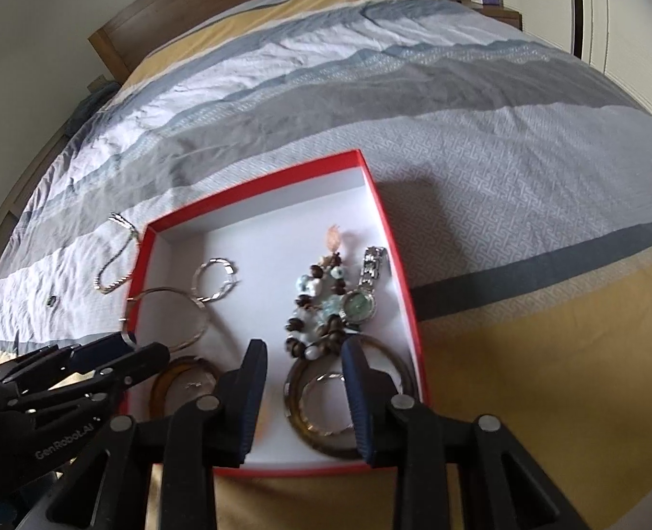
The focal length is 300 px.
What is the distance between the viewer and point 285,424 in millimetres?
159

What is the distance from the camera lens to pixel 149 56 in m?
0.984

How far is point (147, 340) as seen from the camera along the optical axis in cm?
20.6

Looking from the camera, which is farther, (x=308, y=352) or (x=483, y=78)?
(x=483, y=78)

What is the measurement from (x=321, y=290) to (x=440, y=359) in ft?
0.293

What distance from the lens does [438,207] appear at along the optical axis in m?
0.205

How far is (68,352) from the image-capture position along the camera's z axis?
0.443 ft

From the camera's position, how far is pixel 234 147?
1.076 feet

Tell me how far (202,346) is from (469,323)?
0.609ft

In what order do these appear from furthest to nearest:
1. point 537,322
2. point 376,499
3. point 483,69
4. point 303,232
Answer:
point 483,69
point 303,232
point 537,322
point 376,499

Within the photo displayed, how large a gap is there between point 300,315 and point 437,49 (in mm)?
477

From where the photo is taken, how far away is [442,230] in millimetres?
196

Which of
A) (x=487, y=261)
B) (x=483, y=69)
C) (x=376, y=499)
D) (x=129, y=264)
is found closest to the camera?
(x=376, y=499)

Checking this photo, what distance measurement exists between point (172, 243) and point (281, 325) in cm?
15.1

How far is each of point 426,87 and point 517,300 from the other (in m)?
0.277

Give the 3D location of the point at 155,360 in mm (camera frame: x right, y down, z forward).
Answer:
(-102, 58, 148)

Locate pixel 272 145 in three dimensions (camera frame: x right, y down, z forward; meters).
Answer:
(-0.057, -0.133, 0.302)

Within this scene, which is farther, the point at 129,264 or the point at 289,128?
the point at 289,128

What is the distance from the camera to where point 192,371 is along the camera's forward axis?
19.2cm

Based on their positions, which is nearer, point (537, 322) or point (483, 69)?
point (537, 322)

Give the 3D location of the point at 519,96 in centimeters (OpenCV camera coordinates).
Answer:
(23.9, -20.3, 25.5)

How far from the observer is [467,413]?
0.439ft

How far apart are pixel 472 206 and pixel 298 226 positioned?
0.449ft
